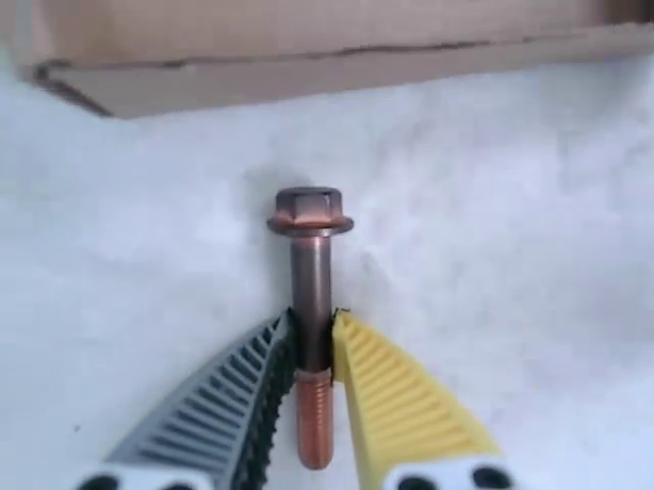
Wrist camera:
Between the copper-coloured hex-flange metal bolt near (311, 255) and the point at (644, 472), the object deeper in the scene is the point at (644, 472).
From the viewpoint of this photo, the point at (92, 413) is 148 millimeters away.
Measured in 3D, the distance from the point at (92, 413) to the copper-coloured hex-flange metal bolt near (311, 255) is 91 millimeters.
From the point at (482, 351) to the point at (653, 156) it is 78 millimeters.
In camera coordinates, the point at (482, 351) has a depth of 148 millimeters.
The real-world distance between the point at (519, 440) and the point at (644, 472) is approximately 46 millimeters.
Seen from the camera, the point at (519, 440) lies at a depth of 153 millimeters.
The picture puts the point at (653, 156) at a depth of 138 millimeters.
